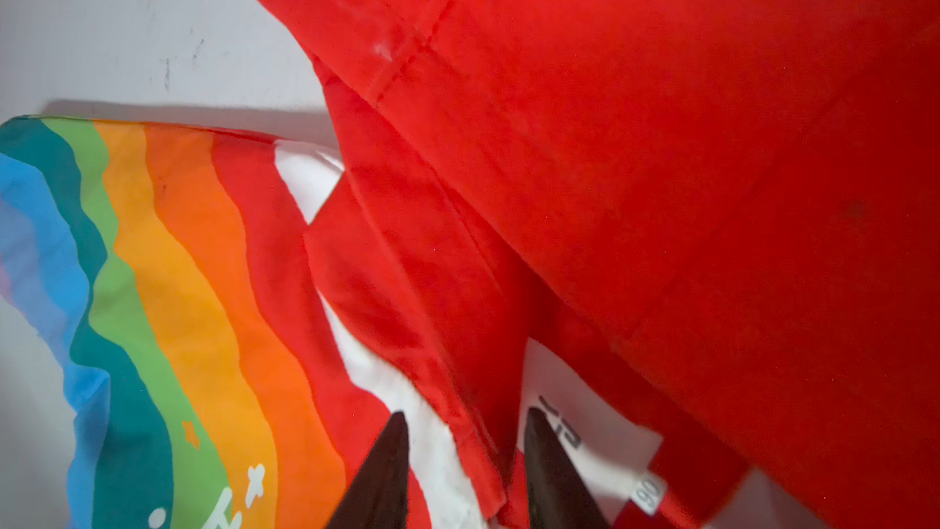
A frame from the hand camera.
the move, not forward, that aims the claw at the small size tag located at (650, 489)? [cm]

right by 4, down by 1

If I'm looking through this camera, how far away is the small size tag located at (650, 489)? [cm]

10

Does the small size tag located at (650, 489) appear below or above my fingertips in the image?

below

